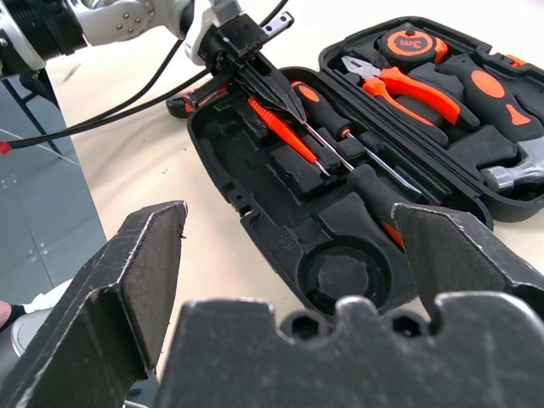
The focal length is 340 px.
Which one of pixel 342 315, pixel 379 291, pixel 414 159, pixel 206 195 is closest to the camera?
pixel 342 315

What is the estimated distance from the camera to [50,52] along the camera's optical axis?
10.63 inches

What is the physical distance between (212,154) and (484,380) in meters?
0.267

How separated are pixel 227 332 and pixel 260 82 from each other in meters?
0.280

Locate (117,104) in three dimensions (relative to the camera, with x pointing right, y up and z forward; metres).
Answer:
(-0.177, 0.115, 0.390)

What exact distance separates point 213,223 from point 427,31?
0.987 feet

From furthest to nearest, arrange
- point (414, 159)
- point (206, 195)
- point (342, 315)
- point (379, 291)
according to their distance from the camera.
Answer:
point (206, 195) > point (414, 159) > point (379, 291) > point (342, 315)

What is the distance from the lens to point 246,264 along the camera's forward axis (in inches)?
9.82

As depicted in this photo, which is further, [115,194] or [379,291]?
[115,194]

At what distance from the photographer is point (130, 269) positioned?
2.45 inches

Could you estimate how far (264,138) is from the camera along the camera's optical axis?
30.2 centimetres

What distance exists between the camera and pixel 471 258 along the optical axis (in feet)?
0.219

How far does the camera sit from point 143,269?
6.7 centimetres

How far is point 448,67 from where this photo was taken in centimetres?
31.3

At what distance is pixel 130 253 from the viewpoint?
0.065 m

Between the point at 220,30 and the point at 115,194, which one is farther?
the point at 115,194

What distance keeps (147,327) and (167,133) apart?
30.9 cm

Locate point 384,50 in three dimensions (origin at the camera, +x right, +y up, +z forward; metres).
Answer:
(0.116, 0.156, 0.341)

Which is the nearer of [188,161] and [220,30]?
[220,30]

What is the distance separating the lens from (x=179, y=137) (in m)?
0.342

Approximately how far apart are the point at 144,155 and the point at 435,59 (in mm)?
303

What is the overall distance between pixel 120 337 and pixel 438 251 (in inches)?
2.79

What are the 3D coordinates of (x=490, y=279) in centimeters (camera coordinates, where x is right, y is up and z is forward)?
(4.0, -1.4, 6.2)
